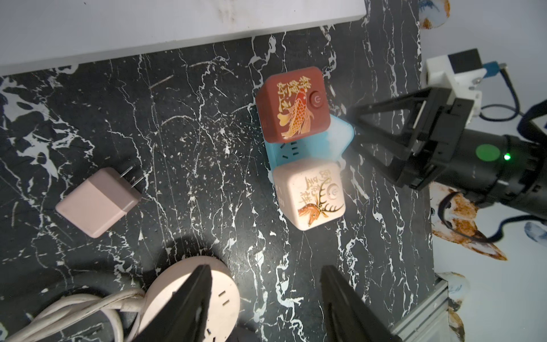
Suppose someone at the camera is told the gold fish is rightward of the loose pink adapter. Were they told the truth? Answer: yes
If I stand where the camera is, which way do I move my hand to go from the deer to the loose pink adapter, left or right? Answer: left
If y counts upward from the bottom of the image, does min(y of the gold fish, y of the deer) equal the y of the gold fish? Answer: no
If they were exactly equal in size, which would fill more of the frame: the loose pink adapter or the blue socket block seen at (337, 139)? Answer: the loose pink adapter
